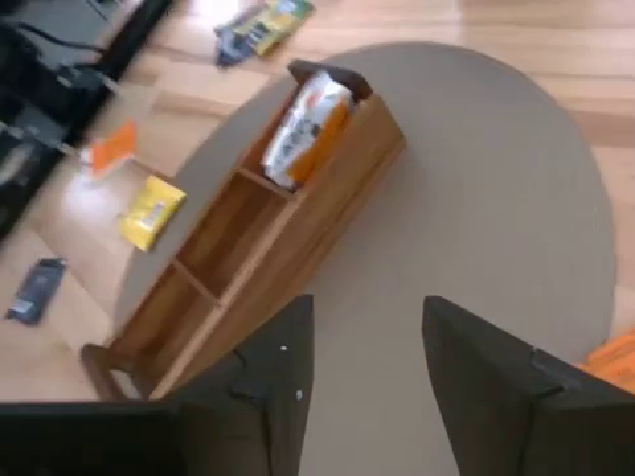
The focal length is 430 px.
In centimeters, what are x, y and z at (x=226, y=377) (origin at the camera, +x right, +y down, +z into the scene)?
(-1.3, 2.1, 6.4)

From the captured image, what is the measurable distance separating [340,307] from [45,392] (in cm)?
30.3

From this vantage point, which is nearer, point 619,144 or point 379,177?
point 619,144

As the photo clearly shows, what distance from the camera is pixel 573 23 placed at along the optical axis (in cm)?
26.6

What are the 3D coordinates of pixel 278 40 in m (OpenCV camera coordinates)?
(-0.039, -0.202, 0.439)

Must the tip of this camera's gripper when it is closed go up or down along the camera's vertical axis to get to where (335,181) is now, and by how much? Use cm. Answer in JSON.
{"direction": "up", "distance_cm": 5.4}

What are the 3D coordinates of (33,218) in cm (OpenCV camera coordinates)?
(-36.6, -2.5, 56.4)

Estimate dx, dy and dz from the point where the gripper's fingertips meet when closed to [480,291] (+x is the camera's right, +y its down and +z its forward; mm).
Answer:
(73, 10, 117)

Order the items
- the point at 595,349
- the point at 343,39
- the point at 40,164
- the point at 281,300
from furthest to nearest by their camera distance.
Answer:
the point at 40,164, the point at 343,39, the point at 281,300, the point at 595,349

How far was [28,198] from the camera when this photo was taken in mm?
584

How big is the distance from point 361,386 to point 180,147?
321 millimetres

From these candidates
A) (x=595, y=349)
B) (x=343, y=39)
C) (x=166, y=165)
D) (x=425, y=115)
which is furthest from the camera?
(x=166, y=165)

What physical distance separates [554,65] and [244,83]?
289mm

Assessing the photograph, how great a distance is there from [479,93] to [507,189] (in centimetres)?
7.8

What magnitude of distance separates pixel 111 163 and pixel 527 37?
44.8 cm

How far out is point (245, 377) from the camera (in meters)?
0.064

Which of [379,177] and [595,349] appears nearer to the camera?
[595,349]

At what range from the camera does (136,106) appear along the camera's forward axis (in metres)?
0.546

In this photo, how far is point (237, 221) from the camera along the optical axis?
0.315m

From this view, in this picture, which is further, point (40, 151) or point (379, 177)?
point (40, 151)

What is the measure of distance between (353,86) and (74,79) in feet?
1.686

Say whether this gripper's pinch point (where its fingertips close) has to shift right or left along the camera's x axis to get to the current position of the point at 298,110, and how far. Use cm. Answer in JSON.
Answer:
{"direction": "left", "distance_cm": 2.5}

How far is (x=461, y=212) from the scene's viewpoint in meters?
0.251

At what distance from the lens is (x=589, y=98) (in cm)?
23.9

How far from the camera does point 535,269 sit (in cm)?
21.5

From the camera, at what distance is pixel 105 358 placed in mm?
284

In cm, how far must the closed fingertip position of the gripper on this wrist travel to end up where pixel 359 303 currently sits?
15.4
